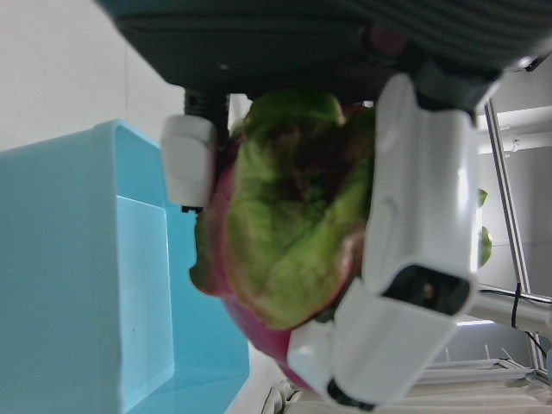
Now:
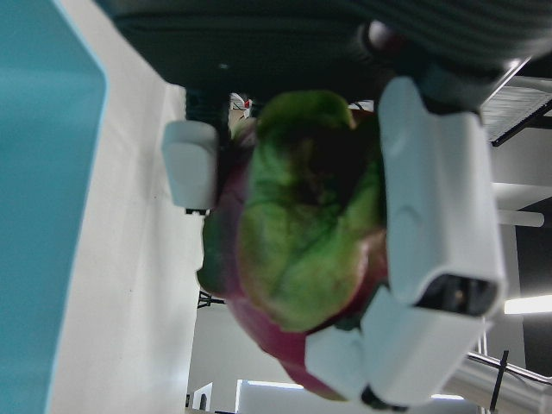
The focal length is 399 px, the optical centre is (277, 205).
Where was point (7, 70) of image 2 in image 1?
hidden
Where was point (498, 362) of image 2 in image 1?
[514, 292]
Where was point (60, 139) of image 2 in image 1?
hidden
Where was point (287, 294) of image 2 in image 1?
moved
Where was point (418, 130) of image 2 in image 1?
moved
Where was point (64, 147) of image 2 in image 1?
hidden
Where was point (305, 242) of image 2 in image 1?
moved
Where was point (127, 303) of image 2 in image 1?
hidden
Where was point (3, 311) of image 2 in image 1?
[221, 322]
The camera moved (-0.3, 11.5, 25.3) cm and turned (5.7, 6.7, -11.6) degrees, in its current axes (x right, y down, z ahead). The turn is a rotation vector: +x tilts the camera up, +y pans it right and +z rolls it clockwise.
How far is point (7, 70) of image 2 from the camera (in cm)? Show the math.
Same point in image 1: hidden, so can't triangulate
Depth by eye ~ 26.6 cm
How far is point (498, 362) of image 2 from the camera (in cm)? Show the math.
Same point in image 1: (514, 292)
Lens distortion: small
With the camera's turn undone = (514, 292) rotated by (-5.7, -6.7, 11.6) degrees = (436, 369)
Disparity in x = 436 - 498 = -62 px
Pixels from centre = 436 - 277 = 159 px
Depth = (focal length * move right - pixels from centre * move ahead) / disparity = (399 * (-0.3) - 159 * 25.3) / (-62) = (-119.7 - 4022.7) / (-62) = -4142.4 / (-62) = 66.8 cm
